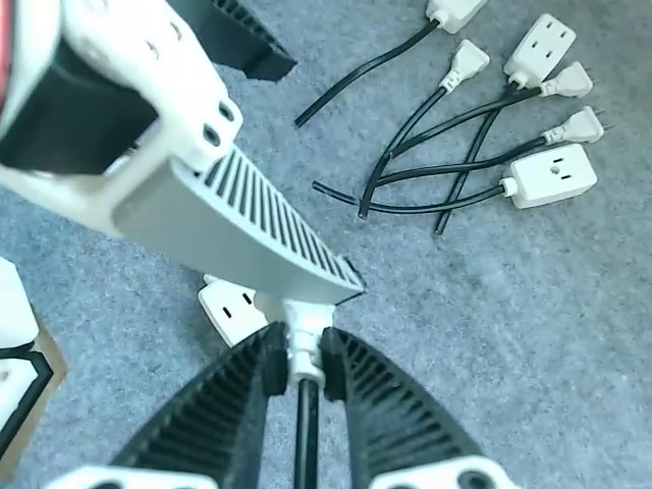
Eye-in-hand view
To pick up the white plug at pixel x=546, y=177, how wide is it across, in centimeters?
About 3.1 centimeters, judging by the image.
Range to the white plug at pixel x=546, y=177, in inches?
About 11.2 inches from the camera.
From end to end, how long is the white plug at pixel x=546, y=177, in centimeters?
close to 5.6 centimeters
